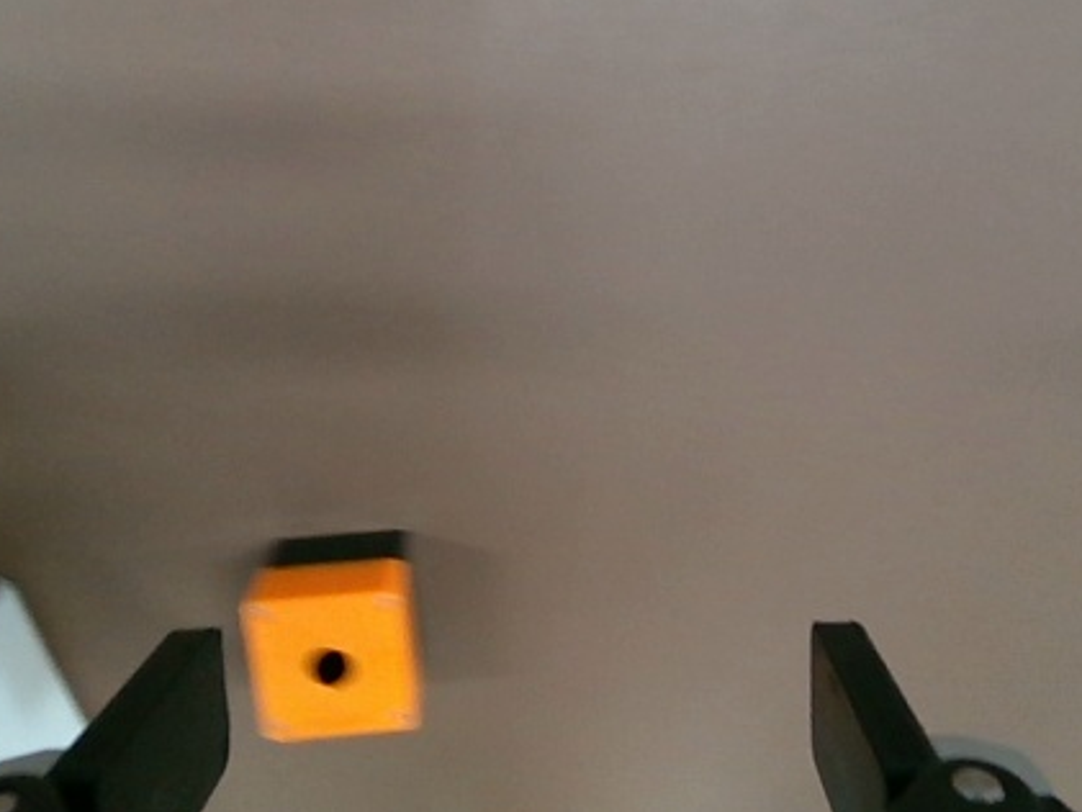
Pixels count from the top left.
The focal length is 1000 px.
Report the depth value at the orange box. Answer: 0.479m.
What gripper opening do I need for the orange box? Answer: 0.081m.
